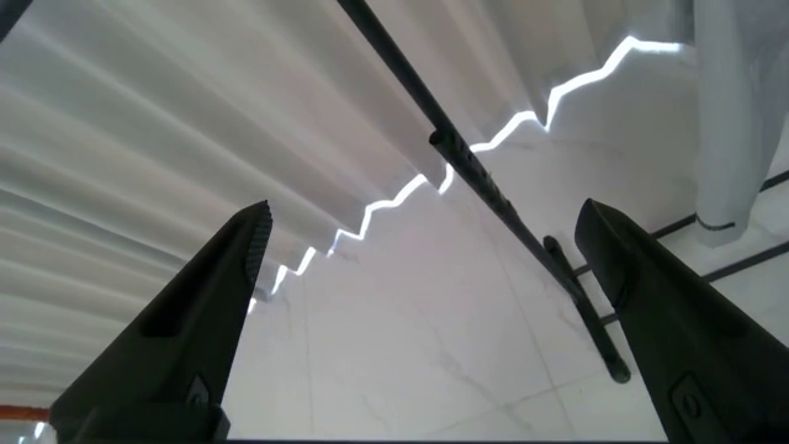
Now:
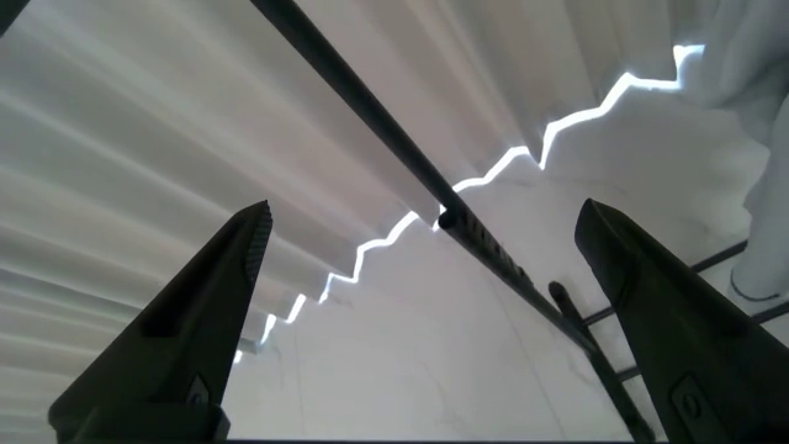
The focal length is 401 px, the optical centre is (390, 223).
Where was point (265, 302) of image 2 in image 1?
[276, 254]
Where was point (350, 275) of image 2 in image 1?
[357, 232]
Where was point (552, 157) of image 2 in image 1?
[557, 120]
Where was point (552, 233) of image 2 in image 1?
[550, 192]
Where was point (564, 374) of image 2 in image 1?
[552, 320]
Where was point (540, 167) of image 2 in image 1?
[545, 130]
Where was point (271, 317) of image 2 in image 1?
[282, 268]
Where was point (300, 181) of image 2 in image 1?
[311, 136]
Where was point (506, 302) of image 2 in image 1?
[502, 256]
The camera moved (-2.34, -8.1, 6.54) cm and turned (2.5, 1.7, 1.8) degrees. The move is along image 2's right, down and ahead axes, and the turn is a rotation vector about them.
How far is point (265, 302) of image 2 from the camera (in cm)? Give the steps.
Same point in image 1: (276, 254)
Lens distortion: small
Corrected for the turn = (276, 254) rotated by (-2.5, -1.7, -1.8) degrees = (264, 276)
Parallax in y = 276 - 302 = -26 px
Pixels from centre = 276 - 223 = 53 px
Depth = (focal length * move down - pixels from centre * move ahead) / parallax = (401 * (-8.1) - 53 * 6.54) / (-26) = (-3248.1 - 346.62) / (-26) = -3594.72 / (-26) = 138.3 cm
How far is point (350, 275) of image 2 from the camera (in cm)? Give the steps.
Same point in image 1: (357, 232)
Lens distortion: small
Corrected for the turn = (357, 232) rotated by (-2.5, -1.7, -1.8) degrees = (345, 251)
Parallax in y = 251 - 275 = -24 px
Pixels from centre = 251 - 223 = 28 px
Depth = (focal length * move down - pixels from centre * move ahead) / parallax = (401 * (-8.1) - 28 * 6.54) / (-24) = (-3248.1 - 183.12) / (-24) = -3431.22 / (-24) = 143.0 cm
